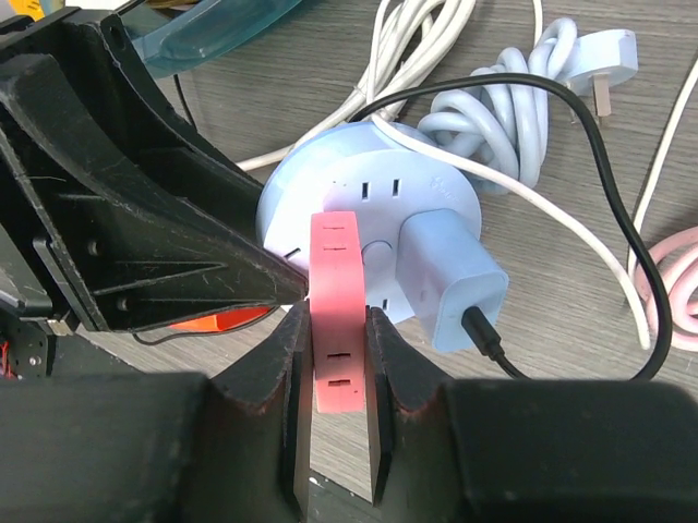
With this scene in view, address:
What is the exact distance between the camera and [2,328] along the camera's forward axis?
1.547 ft

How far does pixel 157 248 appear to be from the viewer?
0.158 metres

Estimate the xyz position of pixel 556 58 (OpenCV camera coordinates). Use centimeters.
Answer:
(8.9, -8.8, 18.3)

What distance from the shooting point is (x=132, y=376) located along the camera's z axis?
0.034m

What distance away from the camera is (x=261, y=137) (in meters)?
0.311

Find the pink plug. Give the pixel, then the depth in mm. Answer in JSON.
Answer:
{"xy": [335, 316], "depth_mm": 125}

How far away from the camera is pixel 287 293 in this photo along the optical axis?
18.0cm

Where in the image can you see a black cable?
[488, 340]

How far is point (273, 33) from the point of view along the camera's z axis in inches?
11.61

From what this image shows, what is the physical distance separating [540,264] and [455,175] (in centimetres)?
10.7

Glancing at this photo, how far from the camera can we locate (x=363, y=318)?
0.411 ft

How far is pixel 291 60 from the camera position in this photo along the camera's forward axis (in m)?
0.292

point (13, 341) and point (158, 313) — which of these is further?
point (13, 341)

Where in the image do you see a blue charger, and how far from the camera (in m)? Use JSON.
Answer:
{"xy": [453, 278], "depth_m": 0.147}

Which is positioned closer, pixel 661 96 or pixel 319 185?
pixel 319 185

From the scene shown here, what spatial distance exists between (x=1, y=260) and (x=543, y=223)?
0.815 ft

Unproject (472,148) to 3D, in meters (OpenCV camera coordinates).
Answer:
(0.052, -0.047, 0.180)

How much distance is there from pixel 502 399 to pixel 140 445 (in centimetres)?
2.7

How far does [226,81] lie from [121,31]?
16.5cm

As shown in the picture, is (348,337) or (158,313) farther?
(158,313)
